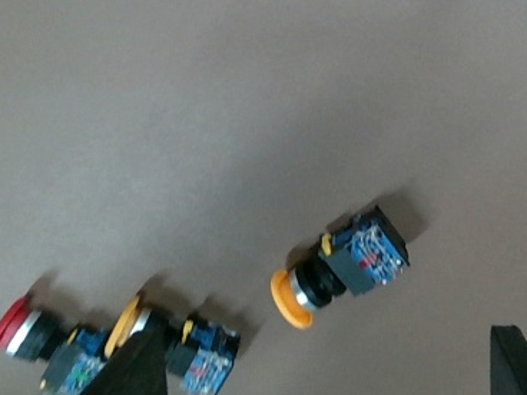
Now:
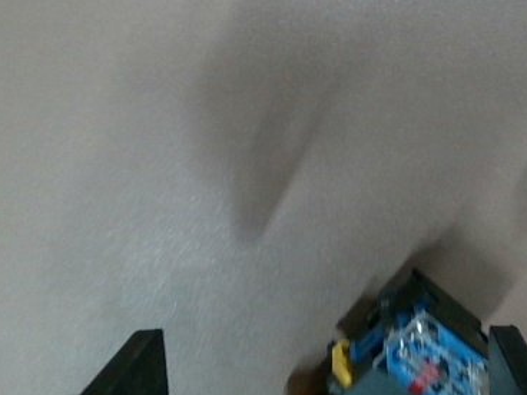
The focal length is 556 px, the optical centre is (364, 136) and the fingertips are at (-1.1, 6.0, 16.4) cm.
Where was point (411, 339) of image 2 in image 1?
[367, 238]
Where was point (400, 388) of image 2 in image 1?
[355, 262]
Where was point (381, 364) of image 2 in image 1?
[348, 247]
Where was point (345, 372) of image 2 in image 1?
[328, 248]
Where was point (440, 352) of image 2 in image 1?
[380, 248]
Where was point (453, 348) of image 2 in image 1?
[387, 247]
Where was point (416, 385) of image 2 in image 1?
[363, 262]
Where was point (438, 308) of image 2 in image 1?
[385, 227]
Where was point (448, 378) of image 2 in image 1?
[381, 263]
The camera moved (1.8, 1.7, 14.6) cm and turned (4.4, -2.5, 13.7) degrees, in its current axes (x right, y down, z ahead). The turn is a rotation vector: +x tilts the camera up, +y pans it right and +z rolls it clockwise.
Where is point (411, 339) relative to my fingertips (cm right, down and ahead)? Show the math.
In image 1: (367, 238)
Lens distortion: small
Corrected for the turn = (367, 238) rotated by (-4.4, 2.5, -13.7) degrees = (421, 276)
Parallax in y = 276 − 339 = -63 px
Pixels from centre = 276 − 136 = 140 px
Depth = (focal length × move down − pixels from centre × move ahead) / parallax = (556 × 1.7 − 140 × 14.6) / (-63) = (945.2 − 2044) / (-63) = -1098.8 / (-63) = 17.4 cm
Right of the camera = (x − centre x) × depth / focal length = (411 − 364) × 17.4 / 556 = 1.5 cm
Down from the camera = (y − centre y) × depth / focal length = (339 − 136) × 17.4 / 556 = 6.4 cm
Offset = (right, down, depth) − fingertips = (1.5, 6.4, 17.4) − (-1.1, 6.0, 16.4) = (2.6, 0.4, 1.0) cm
Between the fingers? maybe
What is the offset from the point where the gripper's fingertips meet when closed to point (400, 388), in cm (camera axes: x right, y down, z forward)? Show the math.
In image 1: (355, 262)
Lens distortion: small
Corrected for the turn = (355, 262) rotated by (-4.4, 2.5, -13.7) degrees = (415, 303)
Parallax in y = 303 − 388 = -85 px
Pixels from centre = 303 − 136 = 167 px
Depth = (focal length × move down − pixels from centre × move ahead) / parallax = (556 × 1.7 − 167 × 14.6) / (-85) = (945.2 − 2438.2) / (-85) = -1493 / (-85) = 17.6 cm
Right of the camera = (x − centre x) × depth / focal length = (400 − 364) × 17.6 / 556 = 1.1 cm
Down from the camera = (y − centre y) × depth / focal length = (388 − 136) × 17.6 / 556 = 8.0 cm
Offset = (right, down, depth) − fingertips = (1.1, 8.0, 17.6) − (-1.1, 6.0, 16.4) = (2.2, 2.0, 1.2) cm
Between the fingers? no
